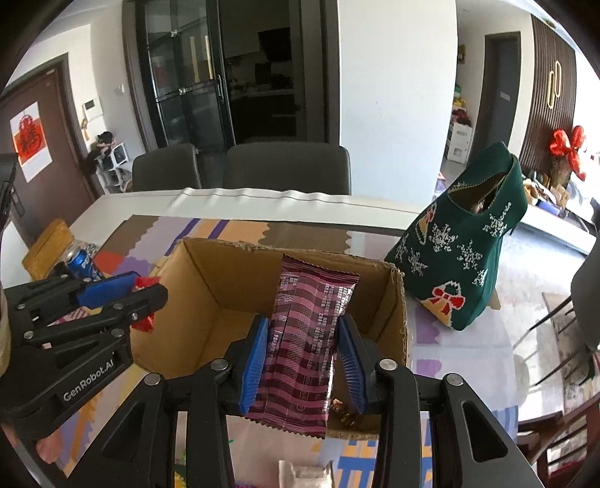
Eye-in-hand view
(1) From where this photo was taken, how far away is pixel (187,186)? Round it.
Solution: I'd estimate 30 in.
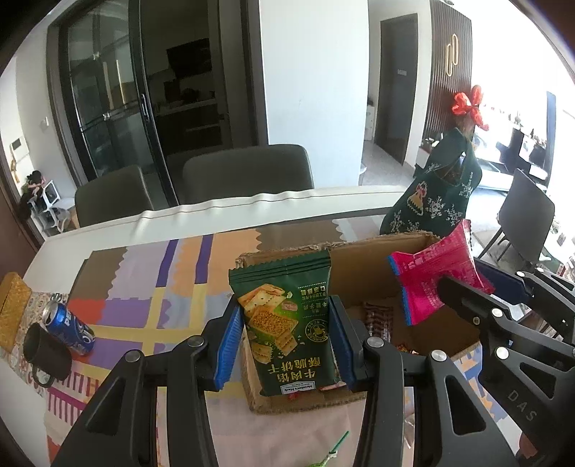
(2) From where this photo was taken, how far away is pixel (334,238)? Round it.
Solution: I'd estimate 18 in.
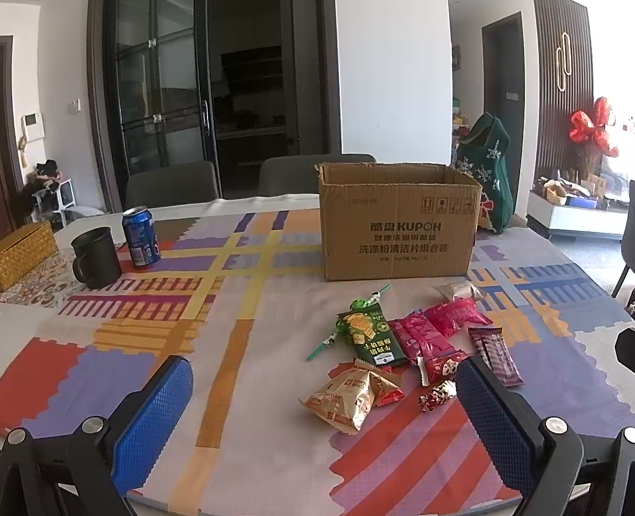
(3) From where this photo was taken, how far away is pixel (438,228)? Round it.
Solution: I'd estimate 17 in.
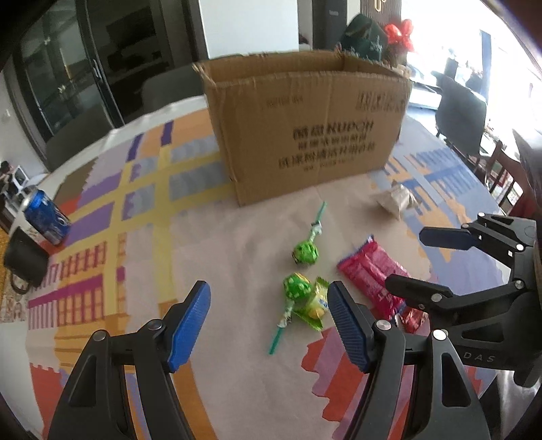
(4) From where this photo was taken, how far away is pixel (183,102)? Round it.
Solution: I'd estimate 20 in.
